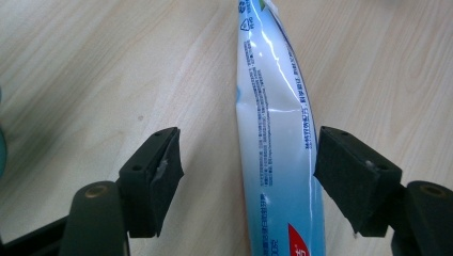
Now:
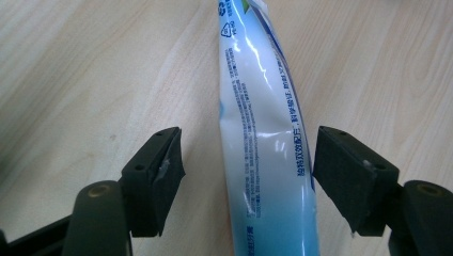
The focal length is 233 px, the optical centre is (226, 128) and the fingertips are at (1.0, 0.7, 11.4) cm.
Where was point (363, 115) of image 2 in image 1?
[363, 107]
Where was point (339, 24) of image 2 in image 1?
[341, 26]
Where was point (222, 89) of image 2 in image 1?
[240, 75]
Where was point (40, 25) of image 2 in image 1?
[81, 20]
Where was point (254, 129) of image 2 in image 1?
[267, 110]
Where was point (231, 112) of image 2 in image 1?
[247, 96]
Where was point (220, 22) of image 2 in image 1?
[239, 19]
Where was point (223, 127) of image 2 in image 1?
[239, 109]
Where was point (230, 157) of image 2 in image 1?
[245, 136]
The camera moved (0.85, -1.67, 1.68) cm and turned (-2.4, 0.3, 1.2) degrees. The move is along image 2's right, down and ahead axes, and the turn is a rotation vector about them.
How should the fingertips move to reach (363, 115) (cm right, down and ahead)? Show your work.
Same point in image 1: (363, 107)
Lens distortion: small
With the camera's turn undone = (363, 107) rotated by (2.4, -0.3, -1.2) degrees = (361, 94)
Disparity in y = 94 - 115 = -21 px
Pixels from centre = 94 - 128 = -34 px
Depth = (focal length * move down - pixels from centre * move ahead) / disparity = (233 * (-1.67) - (-34) * 1.68) / (-21) = (-389.11 - (-57.12)) / (-21) = -331.99 / (-21) = 15.8 cm
Right of the camera = (x - centre x) * depth / focal length = (363 - 226) * 15.8 / 233 = 9.3 cm
Down from the camera = (y - centre y) * depth / focal length = (115 - 128) * 15.8 / 233 = -0.9 cm
Offset = (right, down, depth) - fingertips = (9.3, -0.9, 15.8) - (1.0, 0.7, 11.4) = (8.3, -1.6, 4.4) cm
Would closing now pinch that exact spot? no
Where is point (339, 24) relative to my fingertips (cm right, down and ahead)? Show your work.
Same point in image 1: (341, 26)
Lens distortion: small
With the camera's turn undone = (341, 26) rotated by (2.4, -0.3, -1.2) degrees = (339, 12)
Disparity in y = 12 - 24 = -12 px
Pixels from centre = 12 - 128 = -116 px
Depth = (focal length * move down - pixels from centre * move ahead) / disparity = (233 * (-1.67) - (-116) * 1.68) / (-12) = (-389.11 - (-194.88)) / (-12) = -194.23 / (-12) = 16.2 cm
Right of the camera = (x - centre x) * depth / focal length = (339 - 226) * 16.2 / 233 = 7.9 cm
Down from the camera = (y - centre y) * depth / focal length = (24 - 128) * 16.2 / 233 = -7.2 cm
Offset = (right, down, depth) - fingertips = (7.9, -7.2, 16.2) - (1.0, 0.7, 11.4) = (6.9, -7.9, 4.8) cm
Would closing now pinch that exact spot? no
